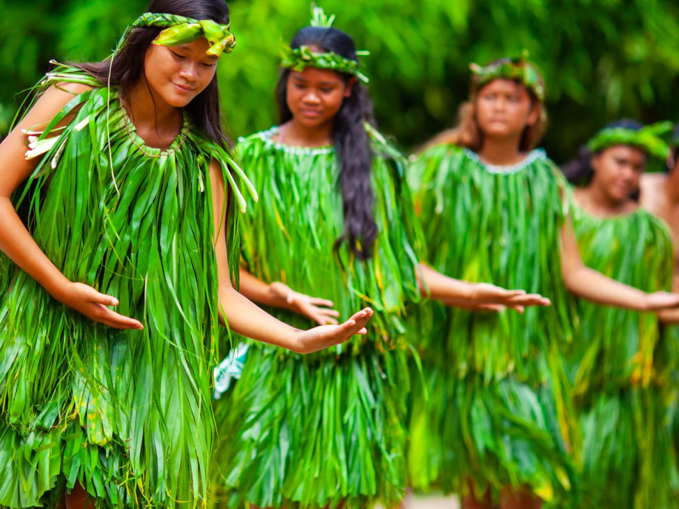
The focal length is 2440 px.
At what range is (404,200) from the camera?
305 inches

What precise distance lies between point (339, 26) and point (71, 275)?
27.9ft

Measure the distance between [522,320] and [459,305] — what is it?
71cm

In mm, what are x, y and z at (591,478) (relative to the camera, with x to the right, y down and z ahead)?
(1010, 897, 9807)

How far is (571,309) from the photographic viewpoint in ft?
29.3

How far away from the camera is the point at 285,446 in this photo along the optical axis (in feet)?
24.0

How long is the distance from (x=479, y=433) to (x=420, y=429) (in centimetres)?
35

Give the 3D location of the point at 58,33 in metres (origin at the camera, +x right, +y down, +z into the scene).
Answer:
(-1.75, -1.37, 15.15)

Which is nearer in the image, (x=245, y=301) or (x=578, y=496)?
(x=245, y=301)

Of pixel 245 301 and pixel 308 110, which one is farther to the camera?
pixel 308 110

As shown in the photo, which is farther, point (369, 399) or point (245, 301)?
point (369, 399)

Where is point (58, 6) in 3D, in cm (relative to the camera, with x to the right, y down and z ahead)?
(-183, -162, 1587)

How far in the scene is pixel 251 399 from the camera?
7.44 m

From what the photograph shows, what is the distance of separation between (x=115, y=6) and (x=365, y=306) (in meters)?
7.09

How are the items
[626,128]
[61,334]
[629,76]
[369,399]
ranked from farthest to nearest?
[629,76] → [626,128] → [369,399] → [61,334]

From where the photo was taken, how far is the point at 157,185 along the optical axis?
5.52 metres

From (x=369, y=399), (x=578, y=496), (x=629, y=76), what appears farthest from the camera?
(x=629, y=76)

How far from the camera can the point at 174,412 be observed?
5428mm

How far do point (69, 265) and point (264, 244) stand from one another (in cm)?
214

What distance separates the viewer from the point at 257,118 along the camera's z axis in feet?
44.9

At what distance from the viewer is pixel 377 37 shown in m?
13.9

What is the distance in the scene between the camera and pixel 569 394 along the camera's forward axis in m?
8.87

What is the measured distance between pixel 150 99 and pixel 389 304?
196cm
